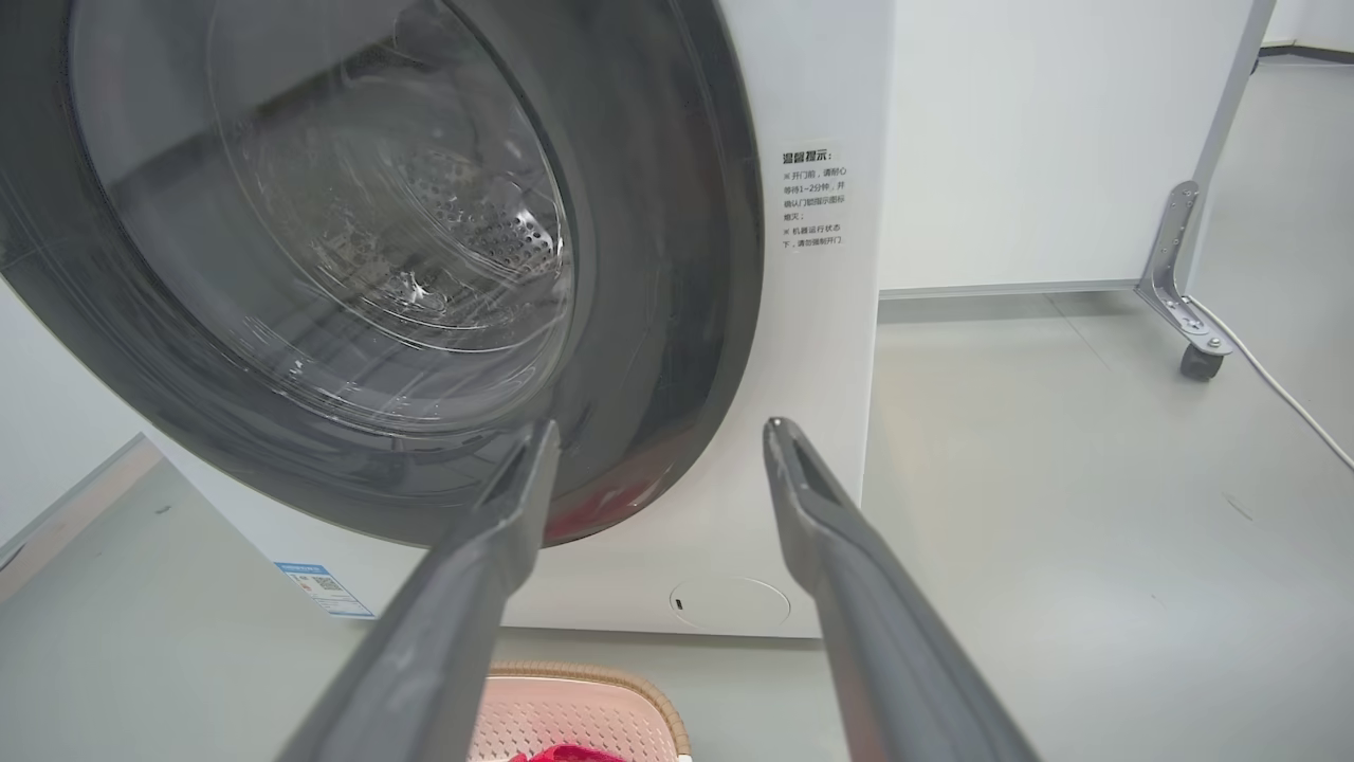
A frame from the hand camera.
If the basket at pixel (556, 702) were picked up and set down at the small sewn label, it would have traveled across the image to the right.
Which way the small sewn label moves to reach the wheel, left or right in the image: right.
Relative to the wheel, the basket at pixel (556, 702) in camera depth is closer.
In this picture, the white washing machine at pixel (402, 225) is positioned, with respect to the wheel, to the left.
The white washing machine at pixel (402, 225) is the target; the vertical direction the wheel needs to travel in the image is up.
Along the image's vertical axis, the wheel is displaced from the small sewn label in this direction: down.
Pushing the white washing machine at pixel (402, 225) to the wheel moves it, in depth from the camera, farther
